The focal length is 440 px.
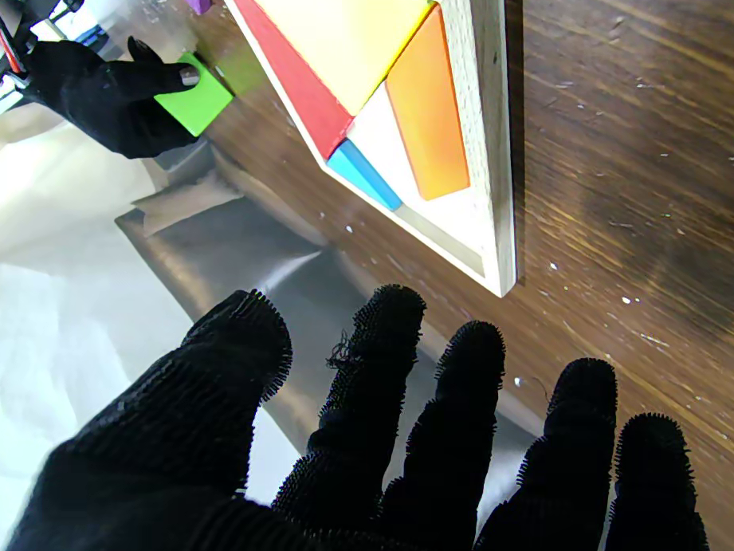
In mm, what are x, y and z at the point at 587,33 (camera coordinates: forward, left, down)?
(96, -50, -55)

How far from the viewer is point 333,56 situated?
17.8 centimetres

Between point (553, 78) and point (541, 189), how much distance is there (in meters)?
0.046

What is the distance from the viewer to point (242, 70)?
342mm

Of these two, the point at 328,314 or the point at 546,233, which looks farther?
the point at 328,314

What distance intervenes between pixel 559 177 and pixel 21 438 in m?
0.770

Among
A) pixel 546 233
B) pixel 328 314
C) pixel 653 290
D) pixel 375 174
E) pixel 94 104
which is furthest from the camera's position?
pixel 328 314

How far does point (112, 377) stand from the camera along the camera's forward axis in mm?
640

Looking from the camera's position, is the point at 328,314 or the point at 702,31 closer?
the point at 702,31

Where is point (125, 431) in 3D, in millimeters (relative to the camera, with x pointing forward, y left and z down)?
(66, 35, 23)

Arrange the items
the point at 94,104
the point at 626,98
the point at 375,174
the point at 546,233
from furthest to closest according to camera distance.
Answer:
the point at 94,104 > the point at 375,174 > the point at 546,233 > the point at 626,98

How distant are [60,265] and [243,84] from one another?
23.24 inches

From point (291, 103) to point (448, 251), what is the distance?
0.126 metres

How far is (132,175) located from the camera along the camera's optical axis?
83.8 cm

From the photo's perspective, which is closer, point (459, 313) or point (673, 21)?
point (673, 21)

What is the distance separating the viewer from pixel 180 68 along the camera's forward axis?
386 millimetres

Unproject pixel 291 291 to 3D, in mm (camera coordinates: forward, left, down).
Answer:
(623, 104, 23)

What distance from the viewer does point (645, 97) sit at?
9.5 centimetres

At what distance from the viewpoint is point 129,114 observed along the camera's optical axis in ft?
1.283

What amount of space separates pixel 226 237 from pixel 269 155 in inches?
9.53

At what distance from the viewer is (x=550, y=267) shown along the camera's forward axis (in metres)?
0.186

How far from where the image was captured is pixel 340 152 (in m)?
0.260

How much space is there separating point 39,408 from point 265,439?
358mm
